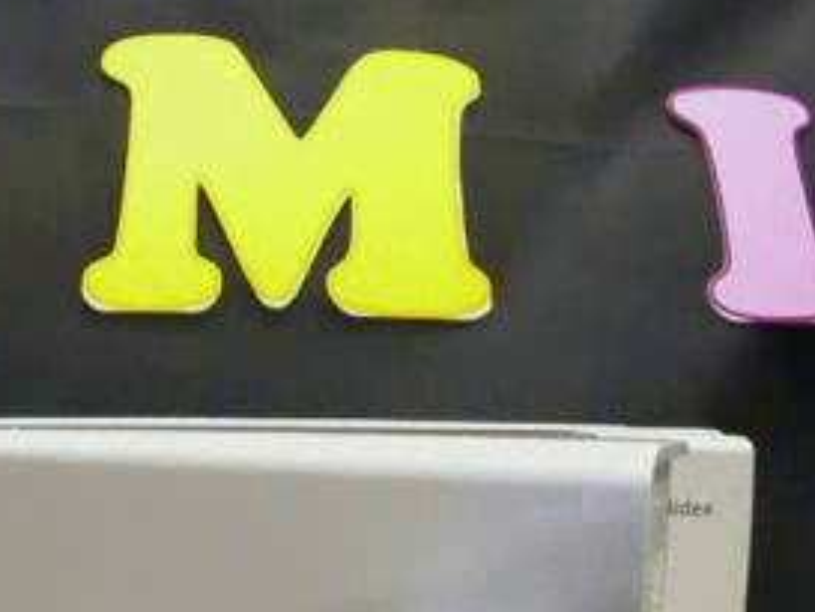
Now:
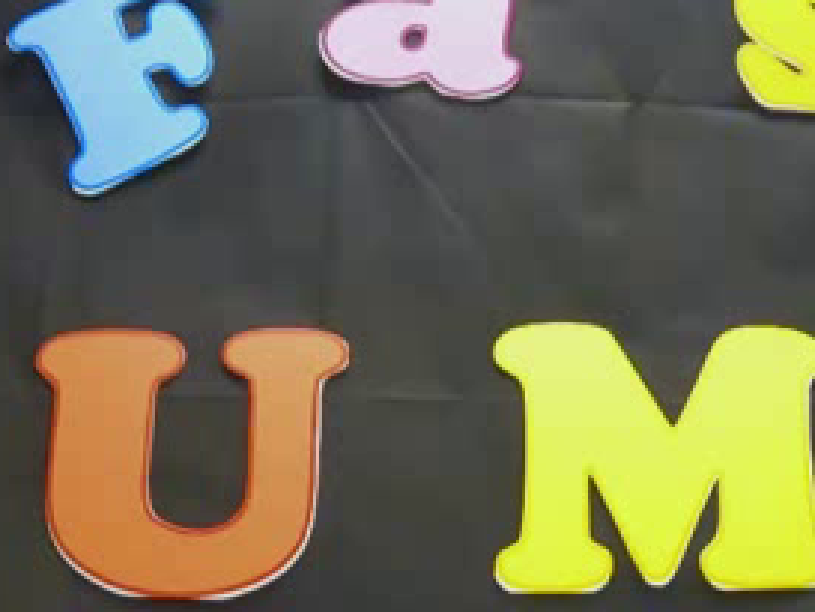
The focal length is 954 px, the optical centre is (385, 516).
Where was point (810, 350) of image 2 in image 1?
[464, 78]
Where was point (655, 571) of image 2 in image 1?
[272, 291]
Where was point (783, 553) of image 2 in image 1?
[425, 279]
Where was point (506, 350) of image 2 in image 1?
[115, 58]
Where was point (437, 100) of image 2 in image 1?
out of view
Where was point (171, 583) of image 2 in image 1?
out of view
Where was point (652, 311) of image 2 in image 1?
[287, 30]
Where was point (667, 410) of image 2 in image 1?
[294, 123]
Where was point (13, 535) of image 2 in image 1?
out of view
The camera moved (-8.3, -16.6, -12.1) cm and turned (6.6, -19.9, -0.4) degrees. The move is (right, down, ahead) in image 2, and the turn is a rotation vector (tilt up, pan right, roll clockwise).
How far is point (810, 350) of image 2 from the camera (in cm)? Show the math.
Same point in image 1: (464, 78)
Lens distortion: too large to triangulate
Depth ~ 87.6 cm
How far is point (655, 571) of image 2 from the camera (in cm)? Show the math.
Same point in image 1: (272, 291)
Lens distortion: too large to triangulate
Depth ~ 87.5 cm
